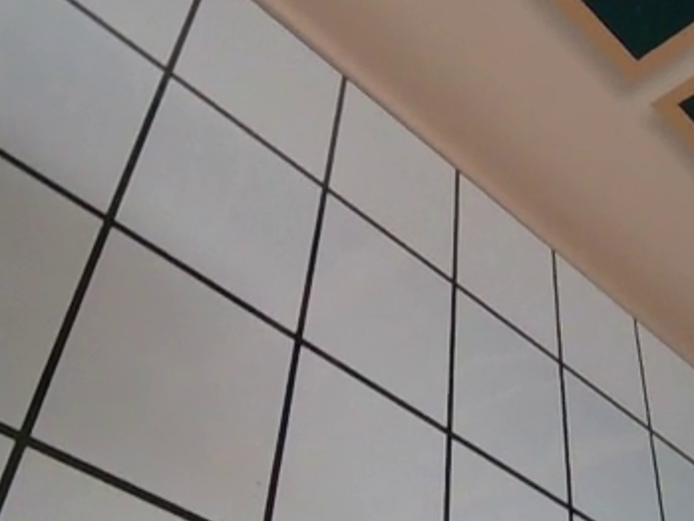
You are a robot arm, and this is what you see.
Q1. What depth does the camera see the spot at pixel (x=313, y=269) at in centimetres? Leave out the unit.
A1. 38.3

Q2. Of the spot at pixel (x=476, y=50) and the spot at pixel (x=130, y=255), which lies nearer to the camera?
A2. spot at pixel (x=130, y=255)

Q3. Tell me how far it is between the spot at pixel (x=613, y=223) and the spot at pixel (x=325, y=482). Report lengths in centimetres. Leave out the unit.
A3. 35.8

